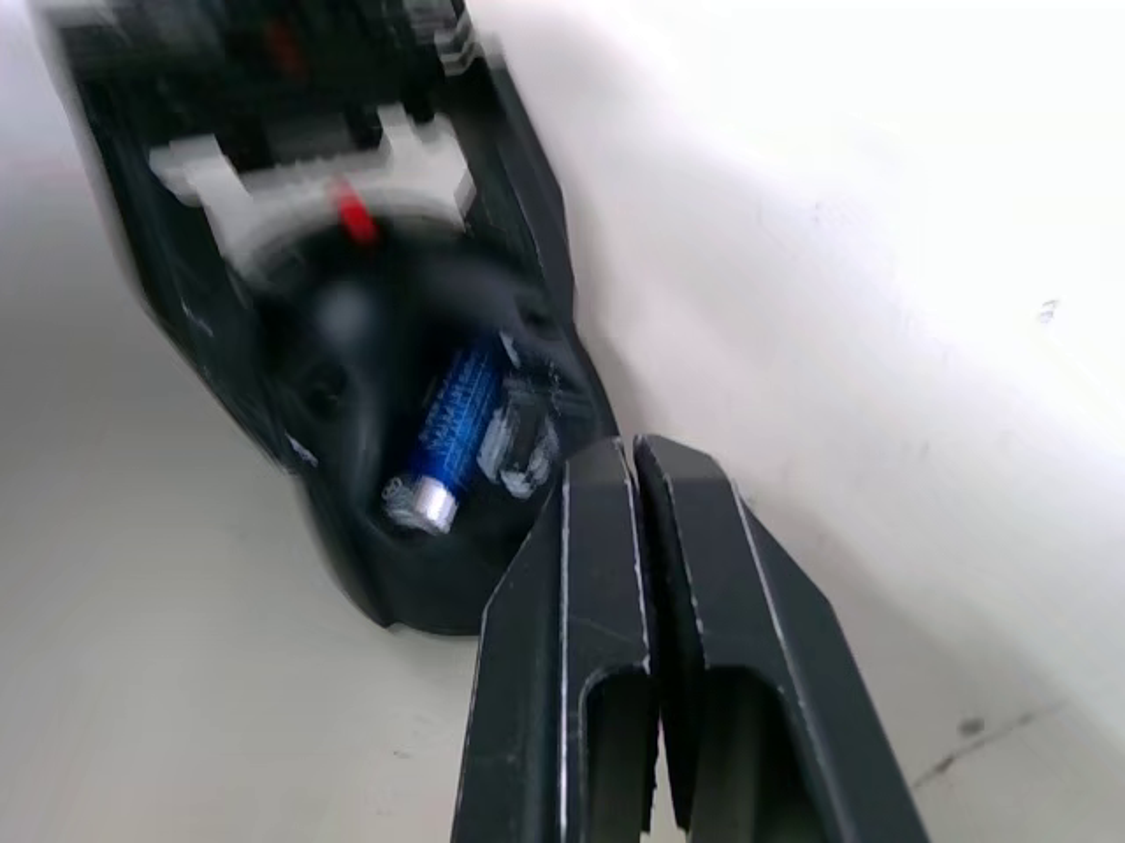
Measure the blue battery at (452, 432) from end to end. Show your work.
True size: about 3.8 cm
Endpoints: (419, 526), (487, 339)
Apparent size = sqrt((487 - 419)^2 + (526 - 339)^2) = 199 px
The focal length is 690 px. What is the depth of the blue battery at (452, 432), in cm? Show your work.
Depth = focal length * true size / apparent size = 690 * 3.8 / 199 = 13.2 cm
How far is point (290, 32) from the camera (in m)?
0.13
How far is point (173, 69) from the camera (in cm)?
12.9
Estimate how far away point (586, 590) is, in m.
0.06
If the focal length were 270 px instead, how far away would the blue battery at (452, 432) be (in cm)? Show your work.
Depth = focal length * true size / apparent size = 270 * 3.8 / 199 = 5.2 cm
